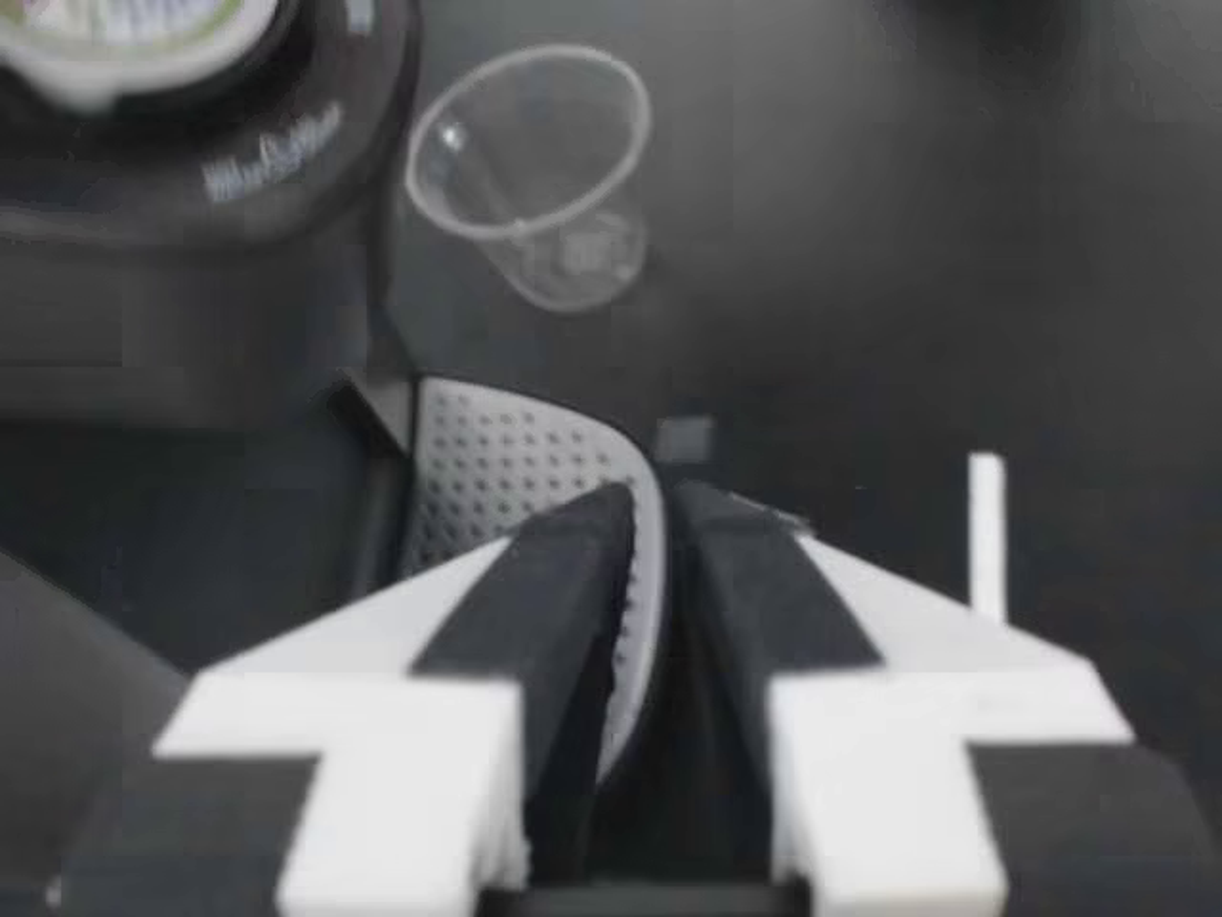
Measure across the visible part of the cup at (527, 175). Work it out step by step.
Actual size ≈ 10.1 cm
Endpoints: (523, 295), (533, 49)
Size in the image = √((533 − 523)² + (295 − 49)²) = 246 px
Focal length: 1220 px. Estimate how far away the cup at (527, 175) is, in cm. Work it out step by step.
Distance = focal length × actual size ÷ size in the image = 1220 × 10.1 ÷ 246 = 50.1 cm
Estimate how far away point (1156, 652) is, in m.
0.38
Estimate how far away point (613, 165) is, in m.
0.53
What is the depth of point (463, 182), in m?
0.51
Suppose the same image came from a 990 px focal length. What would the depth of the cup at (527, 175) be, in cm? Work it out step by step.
Distance = focal length × actual size ÷ size in the image = 990 × 10.1 ÷ 246 = 40.6 cm
